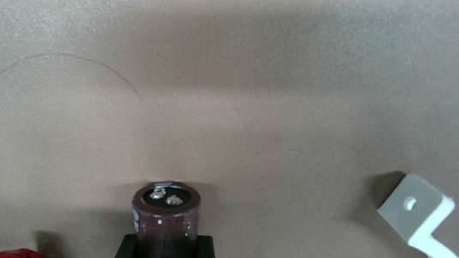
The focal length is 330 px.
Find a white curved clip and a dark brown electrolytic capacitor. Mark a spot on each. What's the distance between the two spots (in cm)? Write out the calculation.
White curved clip: pixel (416, 208), depth ≈ 14.3 cm
Dark brown electrolytic capacitor: pixel (165, 206), depth ≈ 14.2 cm
Difference across the image ≈ 11.0 cm
Depth difference = 14.3 - 14.2 = 0.1 cm
Straight-line distance = √(difference across the image² + depth difference²) = √(11.0² + 0.1²) = 11.0 cm
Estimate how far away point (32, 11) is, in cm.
13.3
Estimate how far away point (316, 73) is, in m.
0.143
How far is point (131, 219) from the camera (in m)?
0.164
